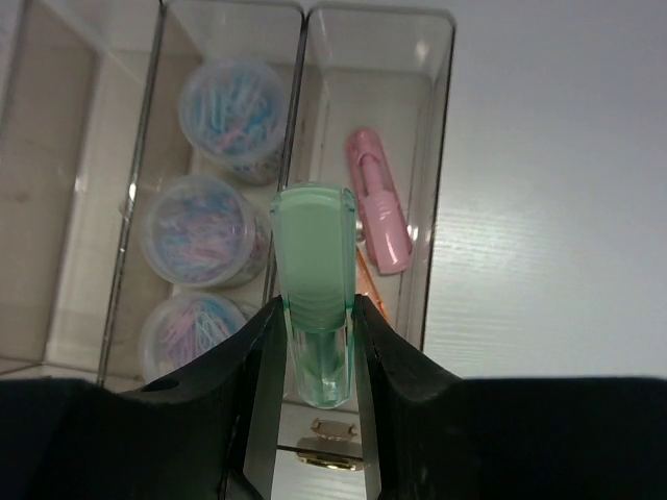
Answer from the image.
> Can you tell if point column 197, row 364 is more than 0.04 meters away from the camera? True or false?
true
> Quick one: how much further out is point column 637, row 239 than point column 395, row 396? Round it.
0.19 meters
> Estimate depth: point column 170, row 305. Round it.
0.22 meters
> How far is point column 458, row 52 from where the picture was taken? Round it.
0.27 meters
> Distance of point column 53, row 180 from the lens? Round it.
0.26 meters
